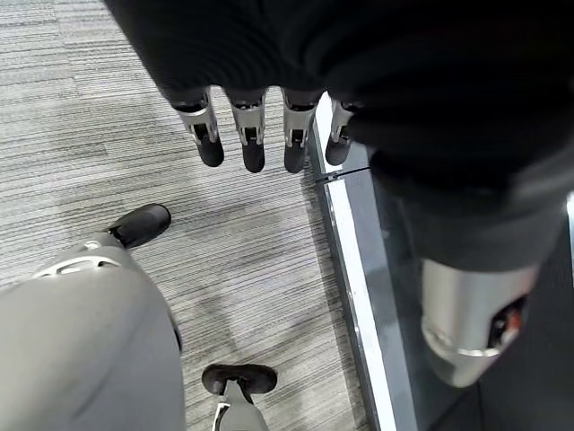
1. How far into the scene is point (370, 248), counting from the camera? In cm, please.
61.3
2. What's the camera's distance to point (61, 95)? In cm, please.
51.8
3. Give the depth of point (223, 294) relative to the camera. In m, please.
0.651
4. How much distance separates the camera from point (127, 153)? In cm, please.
56.3
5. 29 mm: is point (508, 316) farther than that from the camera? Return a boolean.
True
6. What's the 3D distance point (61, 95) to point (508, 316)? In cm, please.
71.2
